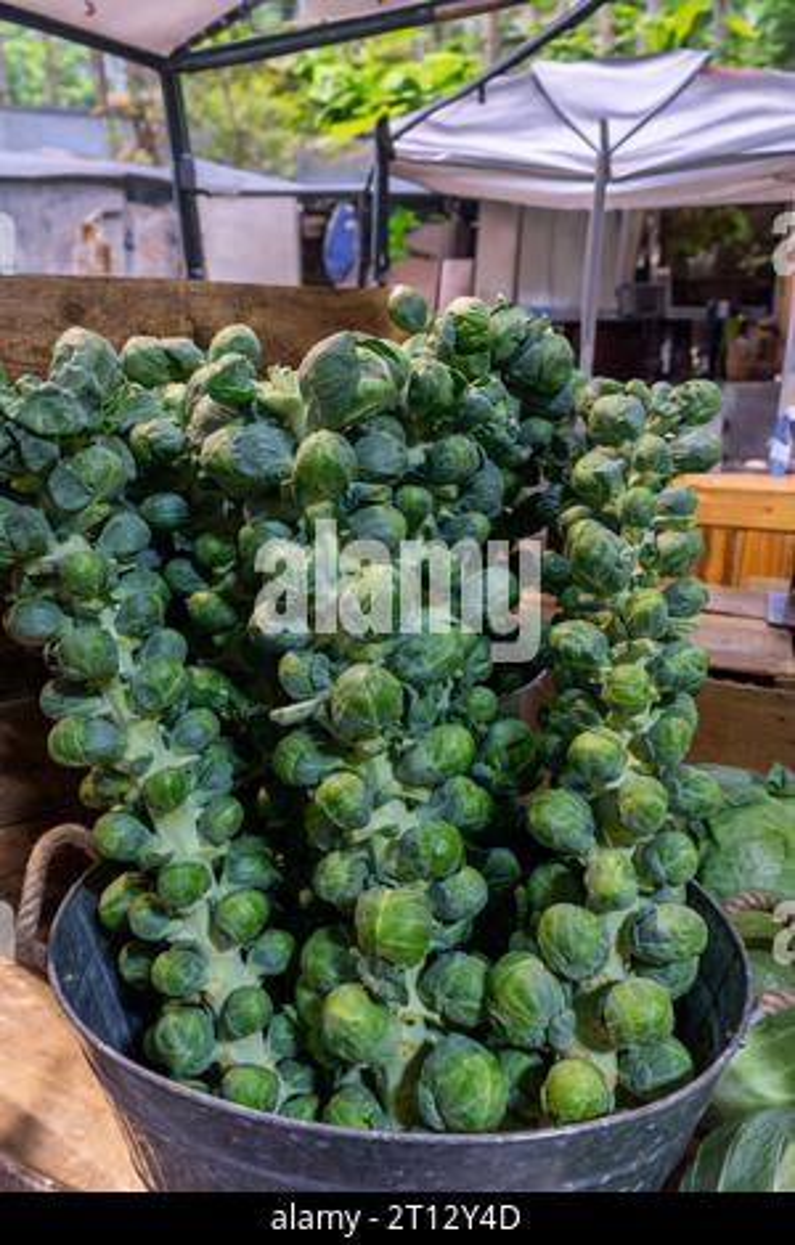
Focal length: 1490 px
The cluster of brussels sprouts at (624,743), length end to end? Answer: 47.0 cm
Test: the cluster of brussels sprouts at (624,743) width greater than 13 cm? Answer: nope
